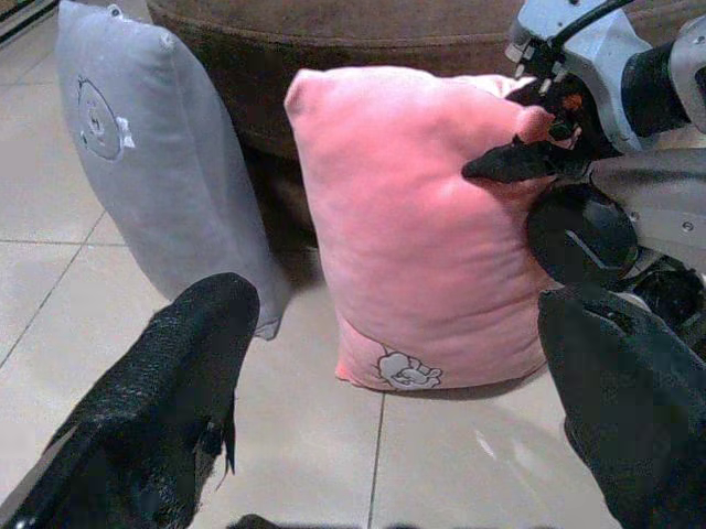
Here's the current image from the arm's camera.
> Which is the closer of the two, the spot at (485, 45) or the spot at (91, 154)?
the spot at (485, 45)
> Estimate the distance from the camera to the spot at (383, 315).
0.471 m
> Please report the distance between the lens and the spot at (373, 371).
0.553 m
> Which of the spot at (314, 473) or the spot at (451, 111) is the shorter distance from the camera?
the spot at (451, 111)
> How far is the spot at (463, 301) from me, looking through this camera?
0.425 m
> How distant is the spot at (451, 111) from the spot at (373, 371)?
0.336 m
